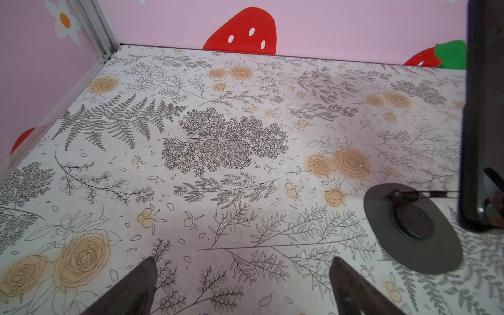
What is the separation between the fingertips and the round-based stand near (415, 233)?
Roughly 6.6 inches
